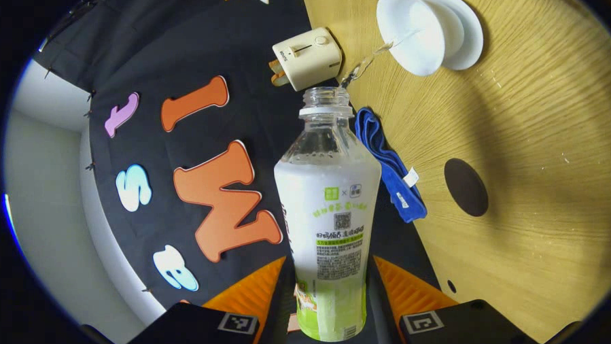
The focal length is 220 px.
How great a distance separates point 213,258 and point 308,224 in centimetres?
58.1

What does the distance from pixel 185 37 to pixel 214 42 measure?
0.408ft

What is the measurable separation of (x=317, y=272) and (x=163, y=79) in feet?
2.706

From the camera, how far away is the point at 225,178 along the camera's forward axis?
22.93 inches

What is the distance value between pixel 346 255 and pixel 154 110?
0.835 m

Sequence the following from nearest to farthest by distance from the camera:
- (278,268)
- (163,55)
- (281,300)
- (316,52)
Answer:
(281,300)
(278,268)
(316,52)
(163,55)

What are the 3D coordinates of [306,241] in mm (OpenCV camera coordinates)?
(0, 39, 104)

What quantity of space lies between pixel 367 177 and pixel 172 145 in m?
0.719

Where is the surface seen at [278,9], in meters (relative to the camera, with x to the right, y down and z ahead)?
(-0.103, -0.580, 0.504)

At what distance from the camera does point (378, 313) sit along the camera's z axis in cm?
7.7

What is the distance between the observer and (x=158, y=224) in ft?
1.965

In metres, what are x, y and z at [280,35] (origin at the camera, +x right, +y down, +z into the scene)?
(-0.091, -0.481, 0.554)

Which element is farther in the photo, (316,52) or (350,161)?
(316,52)

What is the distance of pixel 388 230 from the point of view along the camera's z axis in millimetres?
532

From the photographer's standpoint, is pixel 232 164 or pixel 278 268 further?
pixel 232 164

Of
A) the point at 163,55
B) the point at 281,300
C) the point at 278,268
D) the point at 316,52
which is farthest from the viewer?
the point at 163,55

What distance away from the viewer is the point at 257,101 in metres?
0.640

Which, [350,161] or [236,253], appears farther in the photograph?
[236,253]

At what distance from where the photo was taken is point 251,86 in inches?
24.68

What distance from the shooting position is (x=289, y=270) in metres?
0.123

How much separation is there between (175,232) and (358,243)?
2.238 feet

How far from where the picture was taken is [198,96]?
0.618 metres

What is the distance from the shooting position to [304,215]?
10.0 centimetres
